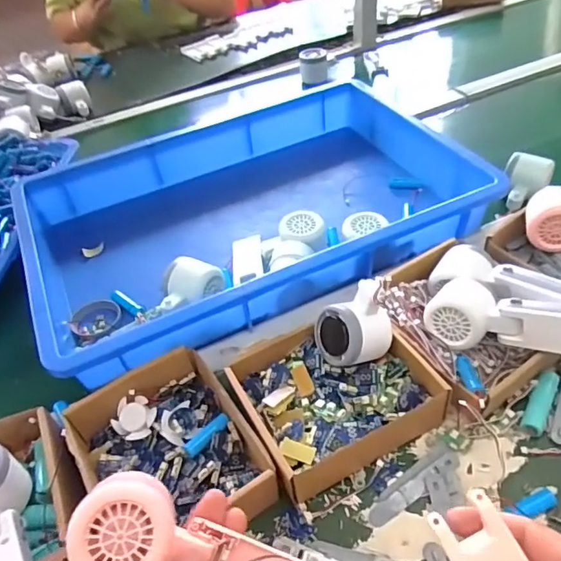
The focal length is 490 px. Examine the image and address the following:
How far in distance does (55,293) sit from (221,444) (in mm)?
328

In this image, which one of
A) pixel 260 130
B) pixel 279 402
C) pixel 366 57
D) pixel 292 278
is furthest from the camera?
pixel 366 57

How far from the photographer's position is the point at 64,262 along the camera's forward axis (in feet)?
2.184

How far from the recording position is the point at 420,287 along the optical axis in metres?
0.524

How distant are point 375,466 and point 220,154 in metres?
0.560

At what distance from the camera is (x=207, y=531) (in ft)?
0.991

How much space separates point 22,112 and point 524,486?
3.317 feet

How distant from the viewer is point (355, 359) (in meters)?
0.449

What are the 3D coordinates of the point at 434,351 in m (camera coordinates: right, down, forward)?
(0.150, 0.070, 0.472)

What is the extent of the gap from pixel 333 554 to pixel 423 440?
5.20 inches

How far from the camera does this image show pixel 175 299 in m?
0.556

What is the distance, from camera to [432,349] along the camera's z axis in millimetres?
474

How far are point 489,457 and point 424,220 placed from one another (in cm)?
28.2

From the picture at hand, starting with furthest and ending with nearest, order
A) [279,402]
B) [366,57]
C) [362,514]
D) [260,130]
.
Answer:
[366,57], [260,130], [279,402], [362,514]

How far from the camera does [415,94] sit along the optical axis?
1.411 metres

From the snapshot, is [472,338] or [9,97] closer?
[472,338]

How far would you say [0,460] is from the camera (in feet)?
1.261

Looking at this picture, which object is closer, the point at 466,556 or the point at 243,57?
the point at 466,556

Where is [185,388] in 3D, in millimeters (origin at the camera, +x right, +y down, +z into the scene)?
(-96, 110, 493)

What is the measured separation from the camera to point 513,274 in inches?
18.88

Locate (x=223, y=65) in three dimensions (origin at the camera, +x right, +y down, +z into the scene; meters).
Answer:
(-0.139, -0.525, 1.225)

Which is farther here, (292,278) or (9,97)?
(9,97)

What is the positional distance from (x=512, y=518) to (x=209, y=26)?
143.2 centimetres
